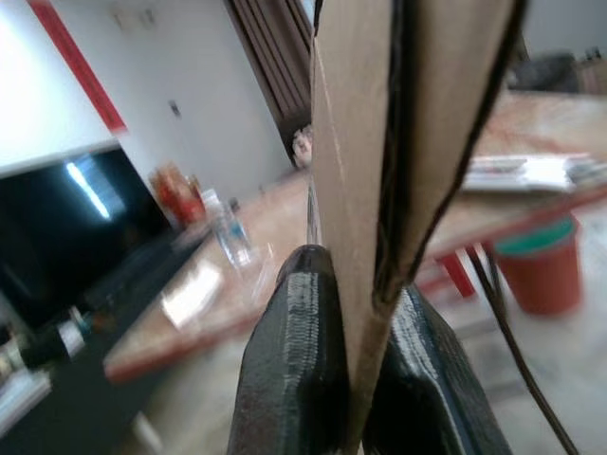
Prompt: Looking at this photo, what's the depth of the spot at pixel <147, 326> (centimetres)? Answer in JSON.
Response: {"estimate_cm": 65.8}

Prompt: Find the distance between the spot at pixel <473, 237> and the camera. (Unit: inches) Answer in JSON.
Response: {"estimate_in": 16.8}

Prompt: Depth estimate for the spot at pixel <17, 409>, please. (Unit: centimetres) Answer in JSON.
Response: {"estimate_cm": 98.1}

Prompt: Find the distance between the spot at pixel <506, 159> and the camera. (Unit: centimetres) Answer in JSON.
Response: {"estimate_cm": 50.3}

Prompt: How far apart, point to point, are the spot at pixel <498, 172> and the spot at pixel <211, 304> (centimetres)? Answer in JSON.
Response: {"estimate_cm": 45.0}

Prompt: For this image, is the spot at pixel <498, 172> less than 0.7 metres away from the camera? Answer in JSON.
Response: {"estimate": true}

